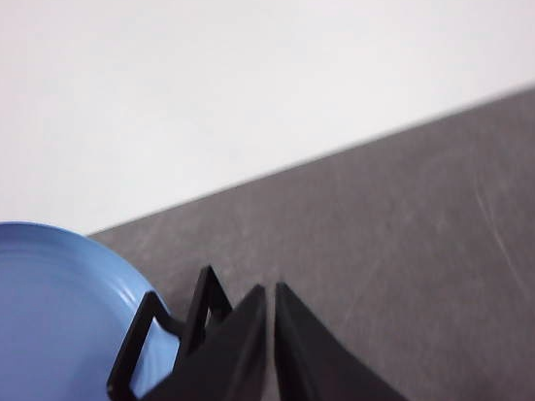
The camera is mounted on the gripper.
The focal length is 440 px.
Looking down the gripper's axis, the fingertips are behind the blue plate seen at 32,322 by 0.171 metres.
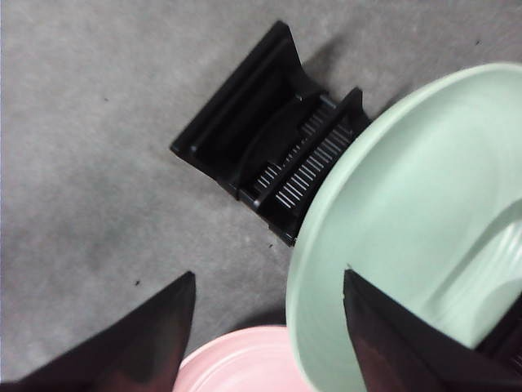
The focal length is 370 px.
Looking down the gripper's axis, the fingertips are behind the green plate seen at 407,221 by 0.084 metres.
